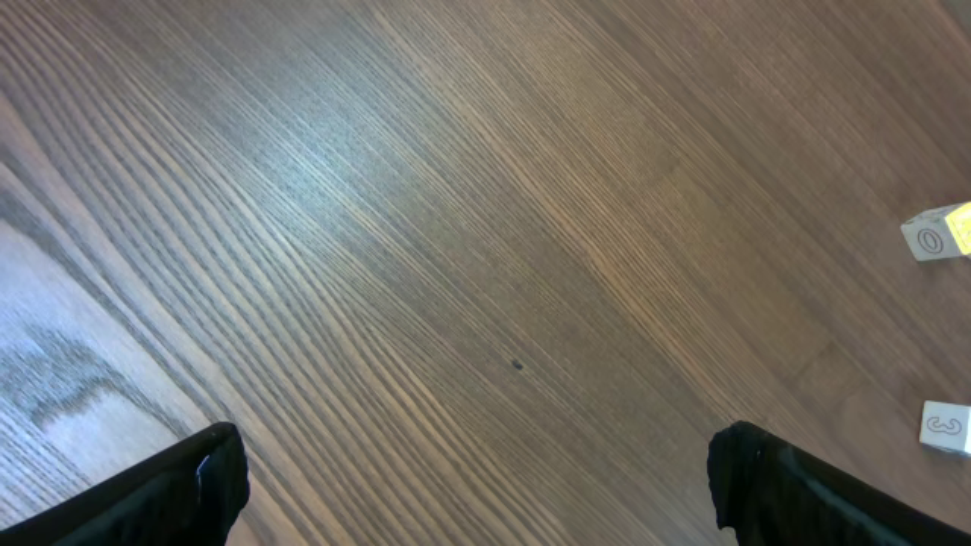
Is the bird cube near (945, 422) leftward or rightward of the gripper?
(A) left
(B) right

B

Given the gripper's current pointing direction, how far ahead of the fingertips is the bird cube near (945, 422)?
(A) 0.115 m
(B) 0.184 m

B

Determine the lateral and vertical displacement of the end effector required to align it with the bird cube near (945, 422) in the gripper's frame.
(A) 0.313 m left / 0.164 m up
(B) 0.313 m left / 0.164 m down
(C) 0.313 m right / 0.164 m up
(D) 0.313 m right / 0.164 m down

D

